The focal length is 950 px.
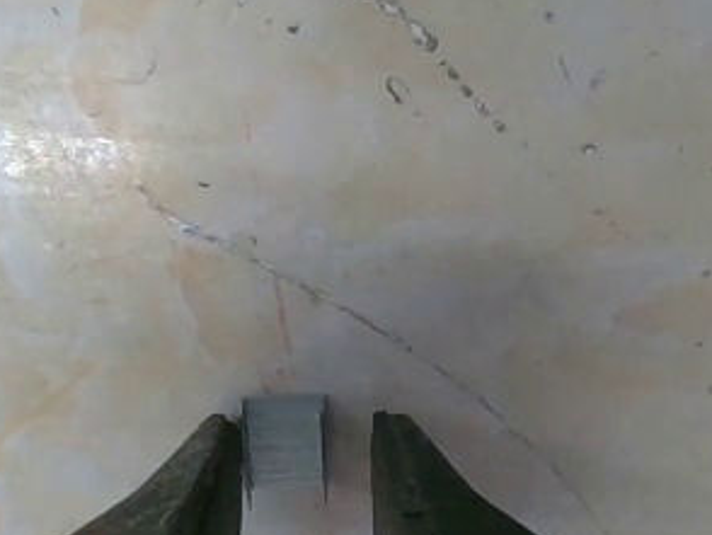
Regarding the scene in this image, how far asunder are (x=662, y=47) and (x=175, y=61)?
65mm

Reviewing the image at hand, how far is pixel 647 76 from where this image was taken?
5.13 inches

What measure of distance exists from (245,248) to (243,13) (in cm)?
3.3

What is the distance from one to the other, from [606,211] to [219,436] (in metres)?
0.064

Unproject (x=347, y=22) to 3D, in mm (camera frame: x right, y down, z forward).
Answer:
(-1, -32, 126)

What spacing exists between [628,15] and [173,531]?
8.7cm

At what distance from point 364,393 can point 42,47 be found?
6.9cm

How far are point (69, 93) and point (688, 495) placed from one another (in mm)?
116

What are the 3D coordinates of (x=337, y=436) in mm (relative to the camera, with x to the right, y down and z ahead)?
(-3, 27, 151)

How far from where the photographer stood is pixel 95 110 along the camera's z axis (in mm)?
129

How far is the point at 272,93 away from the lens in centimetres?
12.9

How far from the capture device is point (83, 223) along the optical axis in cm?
13.5

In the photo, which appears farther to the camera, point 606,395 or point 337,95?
point 606,395

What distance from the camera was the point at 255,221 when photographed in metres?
0.136

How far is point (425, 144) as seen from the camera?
133 mm

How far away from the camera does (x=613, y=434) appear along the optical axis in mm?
153

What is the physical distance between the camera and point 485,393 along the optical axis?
0.488ft

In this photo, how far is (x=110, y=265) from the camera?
5.42 inches

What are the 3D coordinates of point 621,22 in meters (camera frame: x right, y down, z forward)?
(0.035, -0.032, 0.127)
